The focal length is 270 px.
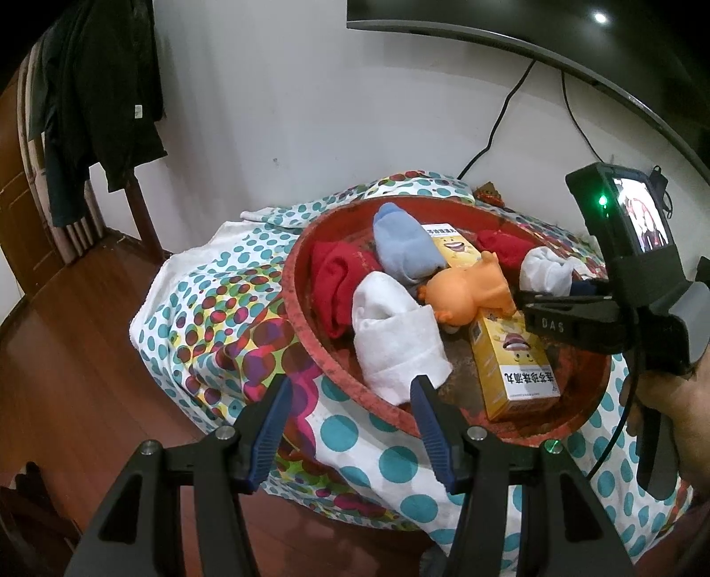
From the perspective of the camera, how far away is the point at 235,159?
58.4 centimetres

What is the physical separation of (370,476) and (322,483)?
11.3 centimetres

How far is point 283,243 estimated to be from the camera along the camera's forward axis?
51.1 cm

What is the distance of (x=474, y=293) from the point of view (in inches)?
6.77

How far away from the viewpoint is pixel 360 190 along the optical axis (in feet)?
1.51

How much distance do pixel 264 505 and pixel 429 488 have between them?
0.60 meters

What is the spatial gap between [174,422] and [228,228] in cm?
59.0

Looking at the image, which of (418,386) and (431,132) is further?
(431,132)

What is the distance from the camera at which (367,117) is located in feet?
1.35

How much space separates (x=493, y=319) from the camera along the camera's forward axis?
0.567ft

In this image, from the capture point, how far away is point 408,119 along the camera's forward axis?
38.3cm

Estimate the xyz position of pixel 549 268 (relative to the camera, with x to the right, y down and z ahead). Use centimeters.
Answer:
(15.9, -3.0, 17.5)

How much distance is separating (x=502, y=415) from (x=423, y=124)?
449mm

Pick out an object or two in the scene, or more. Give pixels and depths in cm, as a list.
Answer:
- orange toy pig [471, 293]: 17.4 cm
- round red tray [311, 351]: 14.2 cm
- rolled white sock [544, 273]: 17.6 cm

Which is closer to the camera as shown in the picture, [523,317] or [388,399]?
[388,399]

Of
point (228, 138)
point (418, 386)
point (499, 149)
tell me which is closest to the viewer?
point (418, 386)

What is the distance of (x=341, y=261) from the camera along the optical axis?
0.559 ft

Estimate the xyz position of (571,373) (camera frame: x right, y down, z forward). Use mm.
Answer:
(187, 56, 169)
